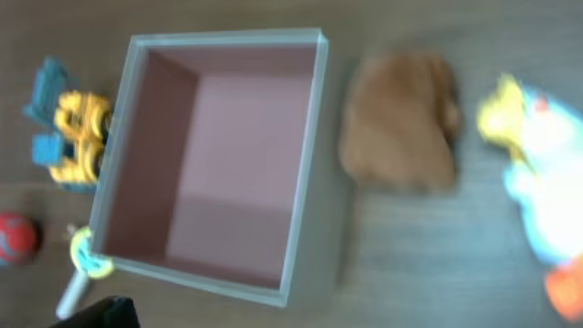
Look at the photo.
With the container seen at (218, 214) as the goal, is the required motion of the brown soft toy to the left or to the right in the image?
Left

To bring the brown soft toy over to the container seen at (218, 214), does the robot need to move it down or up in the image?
Down

